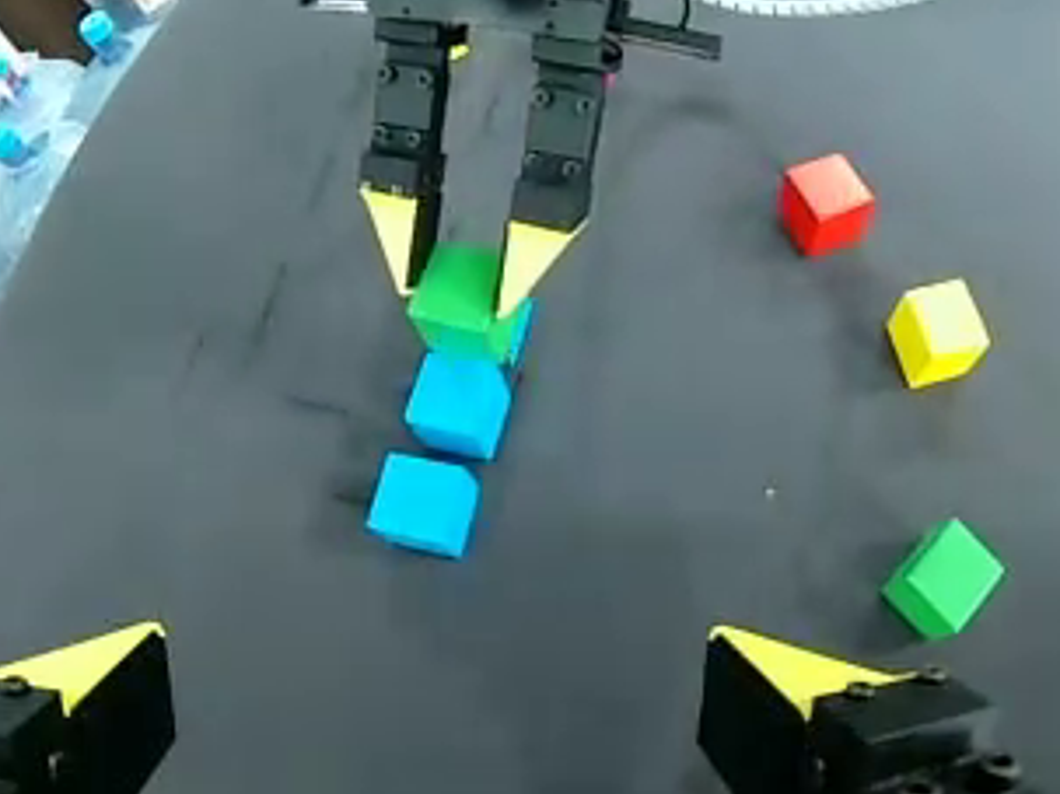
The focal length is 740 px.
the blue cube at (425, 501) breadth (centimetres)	4
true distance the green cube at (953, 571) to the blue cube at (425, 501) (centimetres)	19
